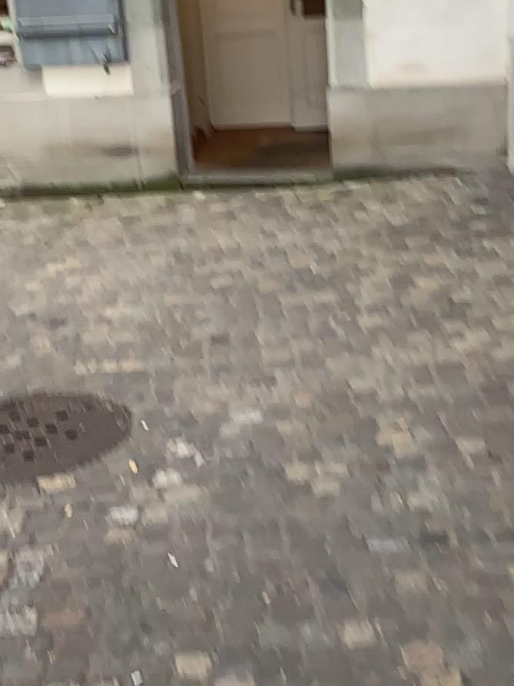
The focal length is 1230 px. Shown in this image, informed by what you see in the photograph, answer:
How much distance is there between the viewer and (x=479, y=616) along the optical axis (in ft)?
8.91

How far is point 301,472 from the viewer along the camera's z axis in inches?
136

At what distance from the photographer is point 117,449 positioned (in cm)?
374

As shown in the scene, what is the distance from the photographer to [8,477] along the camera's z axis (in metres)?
3.63

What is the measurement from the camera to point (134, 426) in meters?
3.89

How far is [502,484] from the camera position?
10.8 feet

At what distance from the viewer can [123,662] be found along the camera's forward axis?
2.68 m

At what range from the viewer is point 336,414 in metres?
3.81
